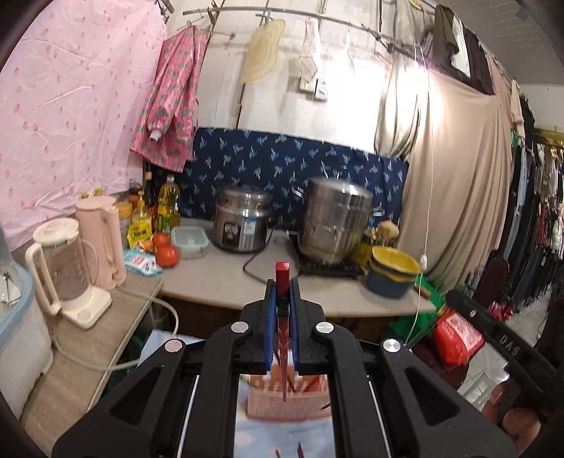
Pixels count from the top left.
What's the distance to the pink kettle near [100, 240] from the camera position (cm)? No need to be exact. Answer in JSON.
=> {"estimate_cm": 41}
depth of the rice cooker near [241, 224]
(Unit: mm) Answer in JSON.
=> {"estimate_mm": 842}
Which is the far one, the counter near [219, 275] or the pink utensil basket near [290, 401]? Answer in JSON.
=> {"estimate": "counter"}
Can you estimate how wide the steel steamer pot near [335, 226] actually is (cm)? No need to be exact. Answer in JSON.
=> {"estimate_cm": 28}
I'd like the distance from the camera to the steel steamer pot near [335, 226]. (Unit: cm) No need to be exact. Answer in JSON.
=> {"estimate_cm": 78}
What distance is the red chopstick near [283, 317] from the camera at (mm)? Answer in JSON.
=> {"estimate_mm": 116}
